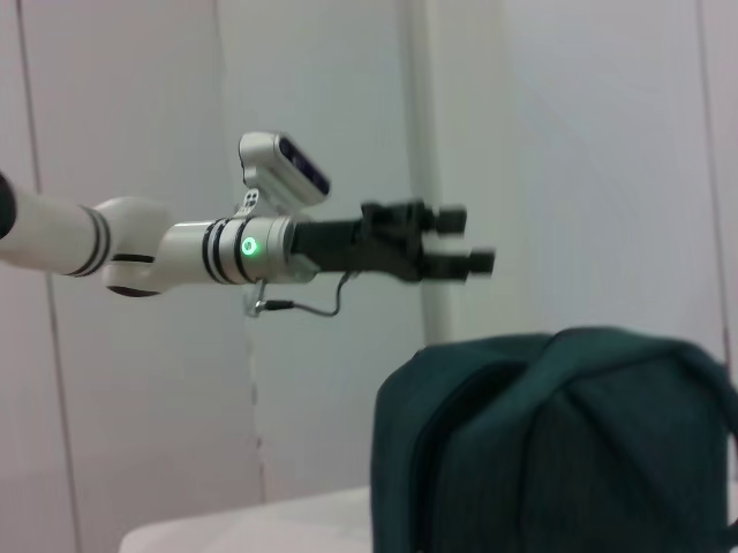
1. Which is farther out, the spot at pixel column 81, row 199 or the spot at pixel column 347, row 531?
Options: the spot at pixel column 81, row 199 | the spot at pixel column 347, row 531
the spot at pixel column 81, row 199
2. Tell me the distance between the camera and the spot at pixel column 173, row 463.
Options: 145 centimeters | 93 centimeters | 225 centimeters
145 centimeters
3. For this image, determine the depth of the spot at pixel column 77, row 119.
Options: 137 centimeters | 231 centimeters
137 centimeters
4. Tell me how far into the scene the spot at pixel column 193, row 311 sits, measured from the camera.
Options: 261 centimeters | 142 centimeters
142 centimeters
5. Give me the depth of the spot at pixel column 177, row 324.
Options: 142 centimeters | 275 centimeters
142 centimeters
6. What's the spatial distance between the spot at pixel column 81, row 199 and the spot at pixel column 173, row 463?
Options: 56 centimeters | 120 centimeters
56 centimeters
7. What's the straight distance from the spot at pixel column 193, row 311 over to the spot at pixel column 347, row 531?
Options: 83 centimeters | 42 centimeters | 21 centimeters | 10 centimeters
83 centimeters
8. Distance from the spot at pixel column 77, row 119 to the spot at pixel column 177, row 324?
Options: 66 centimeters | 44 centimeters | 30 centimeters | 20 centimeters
44 centimeters
